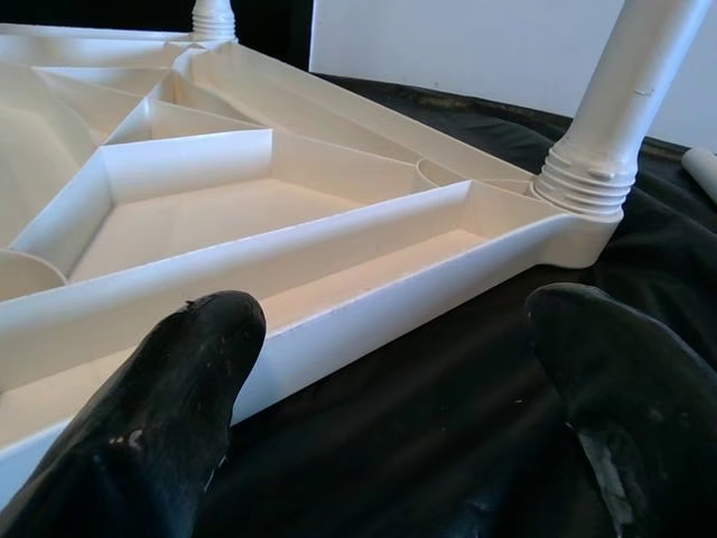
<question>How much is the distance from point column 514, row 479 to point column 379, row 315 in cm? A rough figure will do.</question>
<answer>7</answer>
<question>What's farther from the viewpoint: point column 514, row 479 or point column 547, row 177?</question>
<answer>point column 547, row 177</answer>
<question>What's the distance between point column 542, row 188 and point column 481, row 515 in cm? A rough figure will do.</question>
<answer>19</answer>
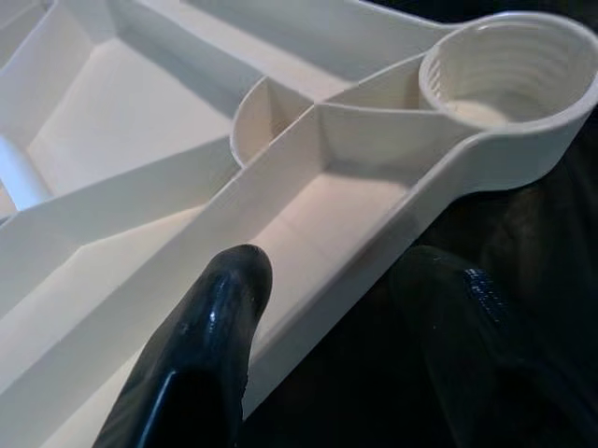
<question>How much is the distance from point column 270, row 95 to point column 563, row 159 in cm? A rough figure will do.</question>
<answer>11</answer>
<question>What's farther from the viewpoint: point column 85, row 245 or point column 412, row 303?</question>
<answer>point column 85, row 245</answer>
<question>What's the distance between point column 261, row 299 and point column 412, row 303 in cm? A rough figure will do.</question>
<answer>4</answer>
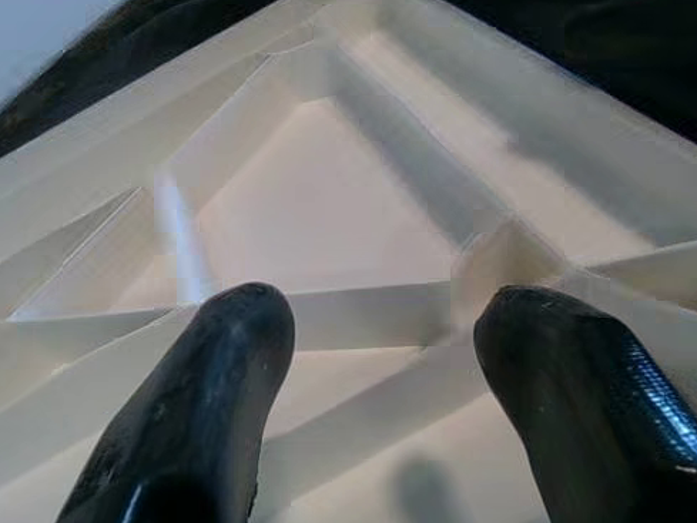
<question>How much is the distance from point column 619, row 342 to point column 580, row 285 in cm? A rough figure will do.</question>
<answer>6</answer>
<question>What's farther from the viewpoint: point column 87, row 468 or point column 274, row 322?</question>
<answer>point column 274, row 322</answer>
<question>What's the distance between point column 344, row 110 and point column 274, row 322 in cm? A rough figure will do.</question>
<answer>18</answer>
